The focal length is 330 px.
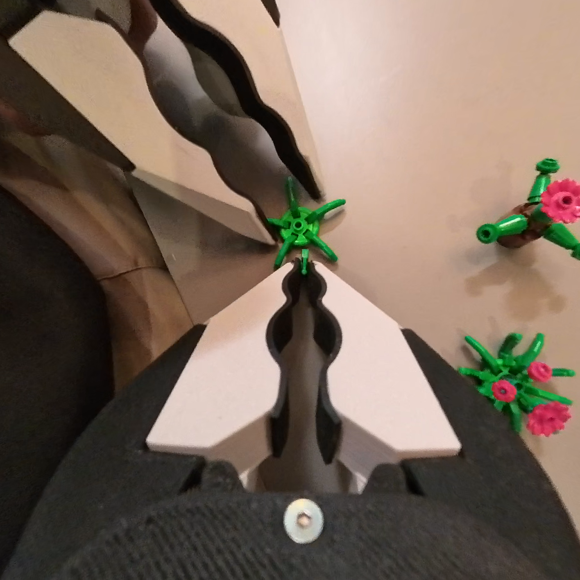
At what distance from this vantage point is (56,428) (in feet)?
0.450

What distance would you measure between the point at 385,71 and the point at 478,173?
0.067 metres

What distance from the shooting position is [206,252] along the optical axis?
16.7cm

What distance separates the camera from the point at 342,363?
82 millimetres

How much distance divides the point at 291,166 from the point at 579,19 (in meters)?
0.148

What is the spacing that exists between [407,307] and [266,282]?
2.77 inches

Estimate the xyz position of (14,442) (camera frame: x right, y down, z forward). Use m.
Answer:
(-0.105, 0.058, 0.132)

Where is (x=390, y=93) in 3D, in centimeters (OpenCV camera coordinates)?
(4.9, -9.6, 15.8)

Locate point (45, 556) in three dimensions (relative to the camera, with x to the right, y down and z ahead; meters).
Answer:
(-0.036, 0.040, 0.051)

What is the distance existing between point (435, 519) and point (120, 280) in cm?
21.9

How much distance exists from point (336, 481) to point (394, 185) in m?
0.137

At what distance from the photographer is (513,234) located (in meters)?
0.131

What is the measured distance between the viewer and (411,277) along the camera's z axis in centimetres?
14.8

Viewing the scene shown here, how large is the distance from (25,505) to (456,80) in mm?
251

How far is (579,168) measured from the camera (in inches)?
5.48

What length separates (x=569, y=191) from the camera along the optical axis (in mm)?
107

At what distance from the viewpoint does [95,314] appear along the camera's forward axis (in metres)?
0.168

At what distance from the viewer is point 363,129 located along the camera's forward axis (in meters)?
0.159
